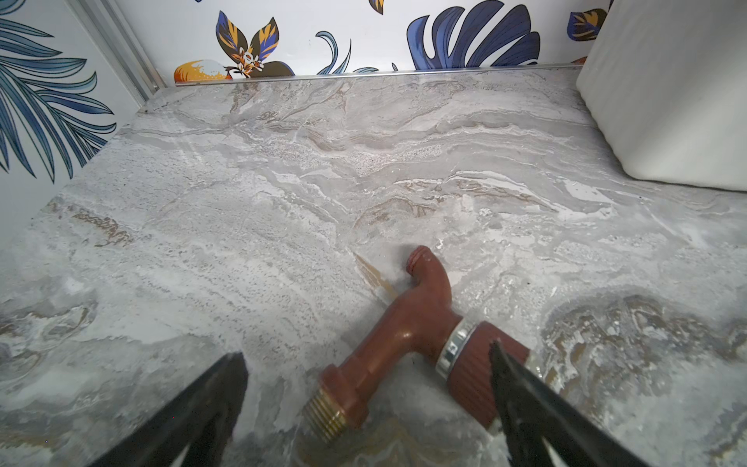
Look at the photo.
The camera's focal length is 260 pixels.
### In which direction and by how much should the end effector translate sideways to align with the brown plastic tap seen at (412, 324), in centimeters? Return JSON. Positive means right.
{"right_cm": 2.3}

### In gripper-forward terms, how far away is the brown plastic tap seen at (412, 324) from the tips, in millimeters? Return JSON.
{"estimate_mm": 36}

